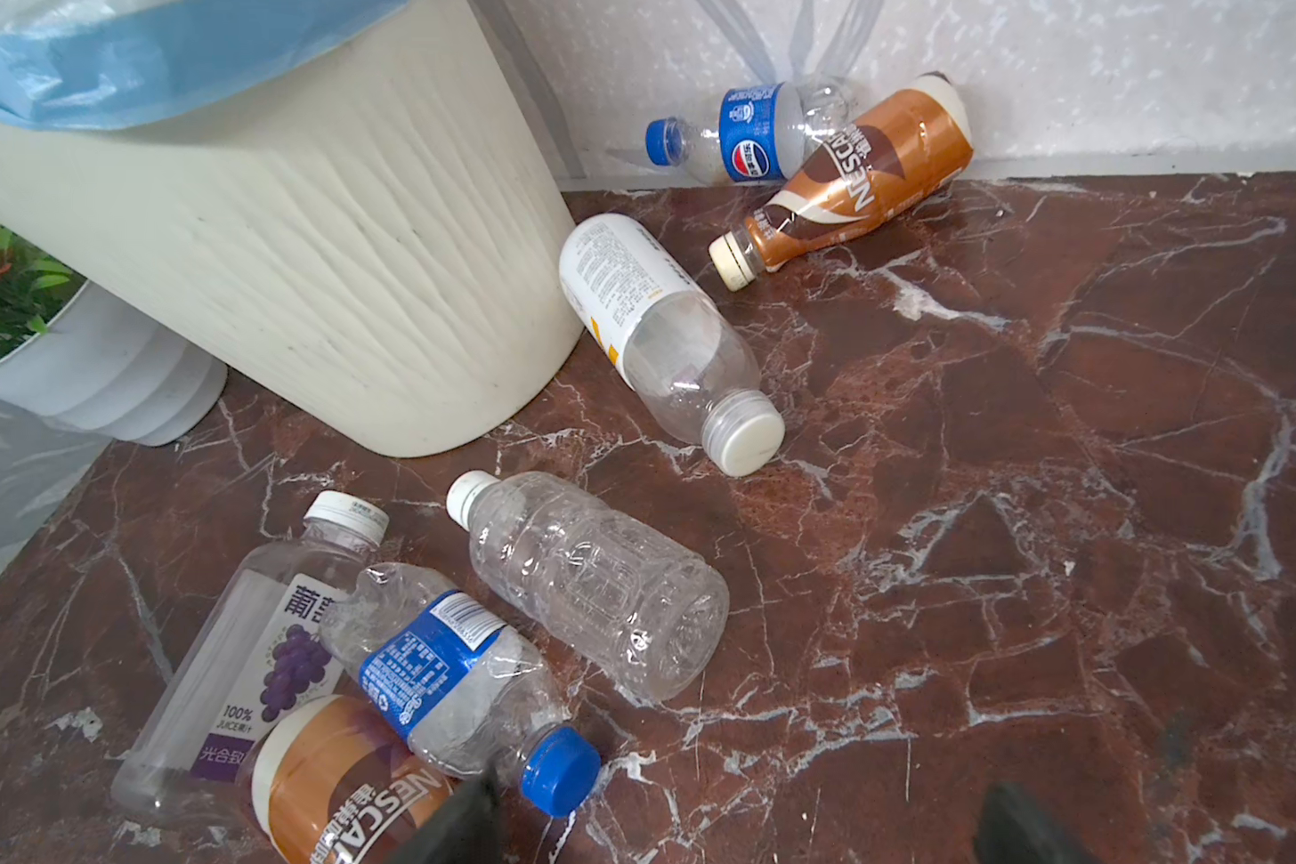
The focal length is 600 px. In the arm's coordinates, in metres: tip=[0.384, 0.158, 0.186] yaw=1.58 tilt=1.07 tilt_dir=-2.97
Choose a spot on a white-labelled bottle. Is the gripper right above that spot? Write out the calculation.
White-labelled bottle: at (656, 335)
Going straight down, the gripper lands at: (854, 854)
Error right in the image ≈ -0.071 m
Error up in the image ≈ 0.222 m
Image right, in the arm's axes = (cos(yaw), sin(yaw)) = (cos(1.58), sin(1.58)) = (-0.009, 1.000)
Image up, in the arm's axes = (-sin(yaw), cos(yaw)) = (-1.000, -0.009)
Move = error right × image right + error up × image up = -0.071 × (-0.009, 1.000) + 0.222 × (-1.000, -0.009) = (-0.221, -0.073) m
Target = tip + move = (0.384, 0.158) + (-0.221, -0.073) = (0.163, 0.085) m
Length of the move = √((-0.221)² + (-0.073)²) = 0.233 m
Lined up (within 0.02 m)? 0.233 ≥ 0.02, so no
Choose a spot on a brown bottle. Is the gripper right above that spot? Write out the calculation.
Brown bottle: at (861, 177)
Going straight down, the gripper lands at: (854, 854)
Error right in the image ≈ 0.049 m
Error up in the image ≈ 0.313 m
Image right, in the arm's axes = (cos(yaw), sin(yaw)) = (cos(1.58), sin(1.58)) = (-0.009, 1.000)
Image up, in the arm's axes = (-sin(yaw), cos(yaw)) = (-1.000, -0.009)
Move = error right × image right + error up × image up = 0.049 × (-0.009, 1.000) + 0.313 × (-1.000, -0.009) = (-0.313, 0.046) m
Target = tip + move = (0.384, 0.158) + (-0.313, 0.046) = (0.071, 0.204) m
Length of the move = √((-0.313)² + 0.046²) = 0.316 m
Lined up (within 0.02 m)? 0.316 ≥ 0.02, so no
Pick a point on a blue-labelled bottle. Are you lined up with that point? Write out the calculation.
Blue-labelled bottle: at (758, 134)
Going straight down, the gripper lands at: (854, 854)
Error right in the image ≈ -0.010 m
Error up in the image ≈ 0.388 m
Image right, in the arm's axes = (cos(yaw), sin(yaw)) = (cos(1.58), sin(1.58)) = (-0.009, 1.000)
Image up, in the arm's axes = (-sin(yaw), cos(yaw)) = (-1.000, -0.009)
Move = error right × image right + error up × image up = -0.010 × (-0.009, 1.000) + 0.388 × (-1.000, -0.009) = (-0.388, -0.013) m
Target = tip + move = (0.384, 0.158) + (-0.388, -0.013) = (-0.004, 0.145) m
Length of the move = √((-0.388)² + (-0.013)²) = 0.388 m
Lined up (within 0.02 m)? 0.388 ≥ 0.02, so no
